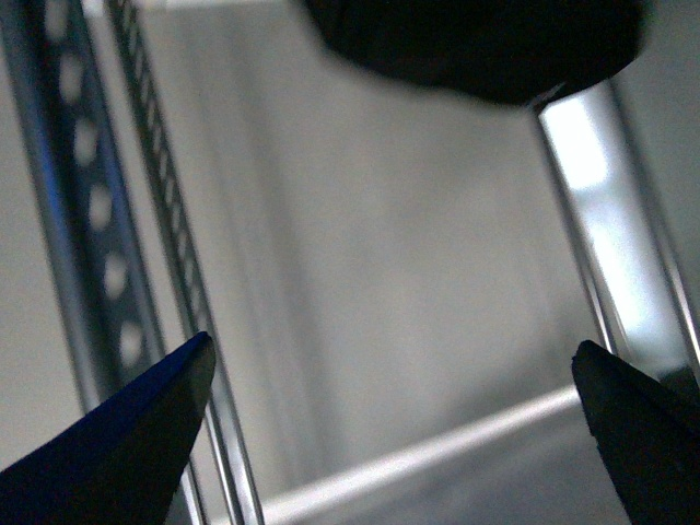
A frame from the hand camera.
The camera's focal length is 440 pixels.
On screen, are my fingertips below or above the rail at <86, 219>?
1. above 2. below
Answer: 2
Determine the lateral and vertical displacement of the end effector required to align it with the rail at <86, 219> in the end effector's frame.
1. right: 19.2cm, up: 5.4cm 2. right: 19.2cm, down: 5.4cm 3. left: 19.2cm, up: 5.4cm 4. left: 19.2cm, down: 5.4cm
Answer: 4
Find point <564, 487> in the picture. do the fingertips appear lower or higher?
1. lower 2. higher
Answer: 2
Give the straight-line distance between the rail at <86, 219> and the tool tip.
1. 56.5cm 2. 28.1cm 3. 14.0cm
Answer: 2
